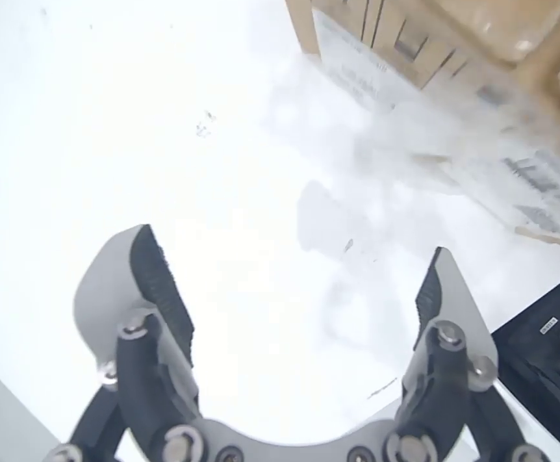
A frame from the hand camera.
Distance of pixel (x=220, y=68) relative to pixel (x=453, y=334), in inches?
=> Somewhere around 10.8 in.
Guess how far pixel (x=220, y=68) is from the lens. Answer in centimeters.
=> It's roughly 27.2 cm from the lens.
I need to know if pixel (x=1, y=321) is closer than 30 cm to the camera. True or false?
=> false
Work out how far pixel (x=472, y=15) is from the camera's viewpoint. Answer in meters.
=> The depth is 0.092 m.
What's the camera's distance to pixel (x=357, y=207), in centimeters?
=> I'd estimate 27.1 cm.
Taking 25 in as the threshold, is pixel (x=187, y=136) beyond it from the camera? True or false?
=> false
